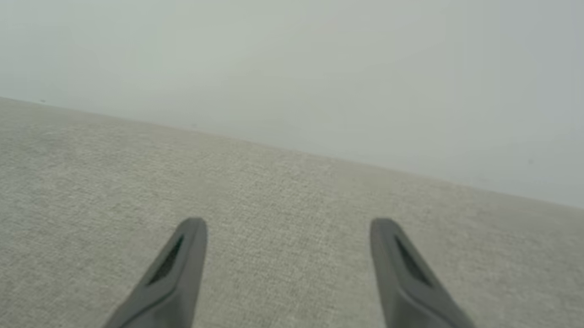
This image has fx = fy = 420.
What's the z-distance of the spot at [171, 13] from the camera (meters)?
Somewhere near 0.518 m.

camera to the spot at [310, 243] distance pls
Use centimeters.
About 20.5 cm from the camera.

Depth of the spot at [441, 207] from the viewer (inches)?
Close to 10.1 in.

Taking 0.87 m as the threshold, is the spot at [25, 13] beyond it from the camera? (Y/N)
N.

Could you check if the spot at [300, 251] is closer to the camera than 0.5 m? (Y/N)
Y.

